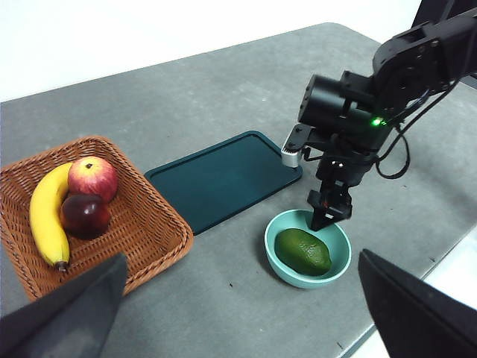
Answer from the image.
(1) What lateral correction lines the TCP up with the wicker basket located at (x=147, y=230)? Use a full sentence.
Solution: Lining my fingers up with the wicker basket located at (x=147, y=230) takes a sideways move of 14.6 centimeters to the left.
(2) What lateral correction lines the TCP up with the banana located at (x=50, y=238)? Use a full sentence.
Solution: Lining my fingers up with the banana located at (x=50, y=238) takes a sideways move of 25.6 centimeters to the left.
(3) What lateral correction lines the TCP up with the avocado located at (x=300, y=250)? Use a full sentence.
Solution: Lining my fingers up with the avocado located at (x=300, y=250) takes a sideways move of 7.8 centimeters to the right.
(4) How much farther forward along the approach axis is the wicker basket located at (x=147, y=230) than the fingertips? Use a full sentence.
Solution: Moving straight along its axis, the tool tip reaches the level of the wicker basket located at (x=147, y=230) after 34.7 centimeters.
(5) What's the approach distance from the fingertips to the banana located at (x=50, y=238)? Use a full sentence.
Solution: The banana located at (x=50, y=238) lies ahead of the gripper tips, along the gripper axis, by 28.7 centimeters.
